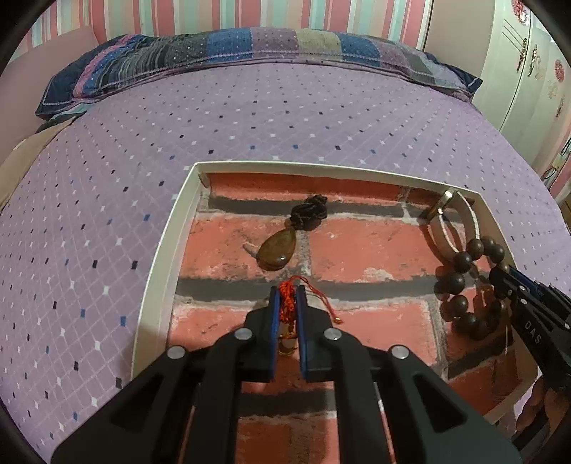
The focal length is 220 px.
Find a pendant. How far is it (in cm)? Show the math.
Pixel: (276, 252)
Endpoints: (261, 267), (295, 233)
Span in the image = sqrt((295 - 261)^2 + (267 - 233)^2) = 48 px
Actual span ≈ 3.8 cm
Distance from the camera = focal length * actual span / span in the image = 220 * 3.8 / 48 = 17.4 cm
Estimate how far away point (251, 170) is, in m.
0.190
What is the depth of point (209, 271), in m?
0.158
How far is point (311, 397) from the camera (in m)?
0.111
